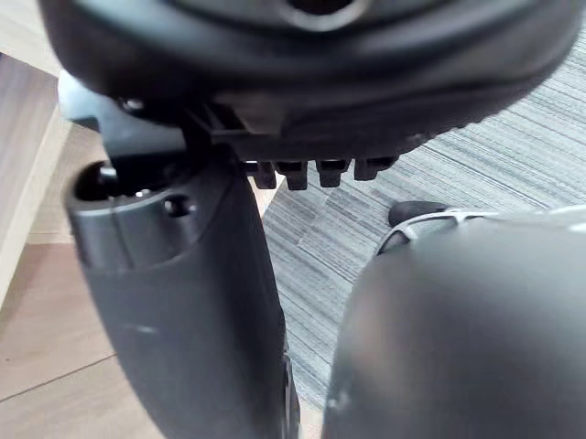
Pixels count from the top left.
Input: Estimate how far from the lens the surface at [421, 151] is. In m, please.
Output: about 0.559 metres
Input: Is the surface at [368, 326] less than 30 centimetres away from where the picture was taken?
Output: yes
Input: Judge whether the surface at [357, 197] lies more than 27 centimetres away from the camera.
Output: yes
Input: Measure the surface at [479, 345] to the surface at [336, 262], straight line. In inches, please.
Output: about 20.8 inches
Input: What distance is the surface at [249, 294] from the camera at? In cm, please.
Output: about 6.2 centimetres
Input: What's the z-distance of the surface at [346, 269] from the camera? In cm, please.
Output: about 60.7 centimetres
